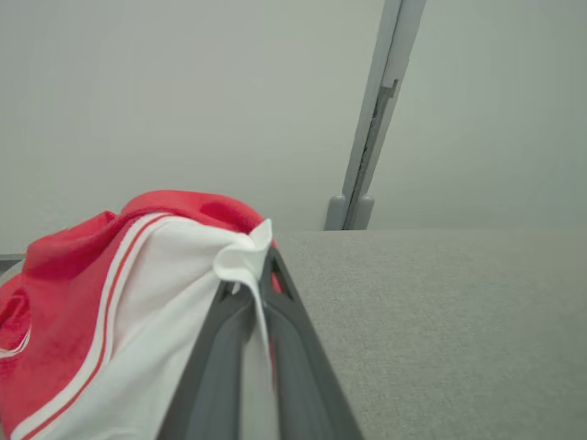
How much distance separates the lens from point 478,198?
86.0 cm

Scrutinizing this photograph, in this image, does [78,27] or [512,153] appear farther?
[512,153]

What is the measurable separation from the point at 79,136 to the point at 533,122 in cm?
100.8

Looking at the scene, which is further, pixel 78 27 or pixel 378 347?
pixel 78 27

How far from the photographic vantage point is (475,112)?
687 mm

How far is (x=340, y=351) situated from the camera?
27.8 cm

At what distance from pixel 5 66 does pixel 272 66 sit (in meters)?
0.487

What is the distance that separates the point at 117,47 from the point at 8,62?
202 mm

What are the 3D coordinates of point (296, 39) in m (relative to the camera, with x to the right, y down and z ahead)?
(0.006, -0.324, 0.534)

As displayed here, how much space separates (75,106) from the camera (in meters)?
0.538

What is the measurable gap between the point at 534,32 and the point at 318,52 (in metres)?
0.418

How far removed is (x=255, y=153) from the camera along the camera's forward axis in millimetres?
671

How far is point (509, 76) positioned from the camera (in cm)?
64.4

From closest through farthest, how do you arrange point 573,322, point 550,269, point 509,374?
point 509,374, point 573,322, point 550,269

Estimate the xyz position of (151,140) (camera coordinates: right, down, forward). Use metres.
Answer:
(-0.302, -0.169, 0.610)

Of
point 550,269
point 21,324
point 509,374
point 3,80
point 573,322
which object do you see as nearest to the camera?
point 21,324

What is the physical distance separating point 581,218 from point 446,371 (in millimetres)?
1041

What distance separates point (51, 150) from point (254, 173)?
44.2 centimetres

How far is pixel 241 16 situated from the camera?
0.494 metres

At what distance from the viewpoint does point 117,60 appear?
19.76 inches

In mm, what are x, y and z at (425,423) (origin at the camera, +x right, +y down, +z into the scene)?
(99, 154, 238)

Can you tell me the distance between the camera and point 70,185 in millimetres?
646

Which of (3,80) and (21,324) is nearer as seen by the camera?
(21,324)
